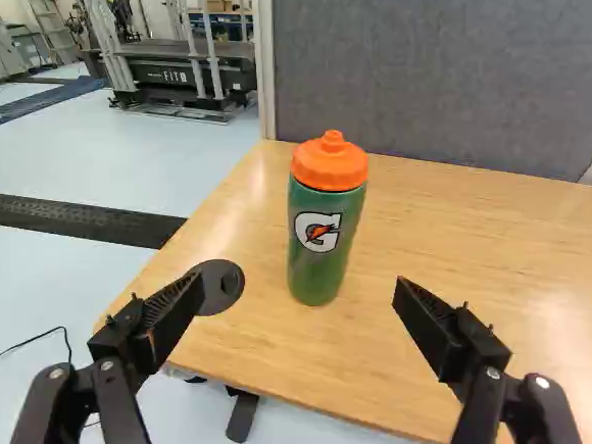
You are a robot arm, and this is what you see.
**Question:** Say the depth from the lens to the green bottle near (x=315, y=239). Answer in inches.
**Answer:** 9.4 in.

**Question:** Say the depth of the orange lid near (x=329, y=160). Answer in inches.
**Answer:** 7.9 in.

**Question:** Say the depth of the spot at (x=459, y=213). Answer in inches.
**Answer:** 19.0 in.

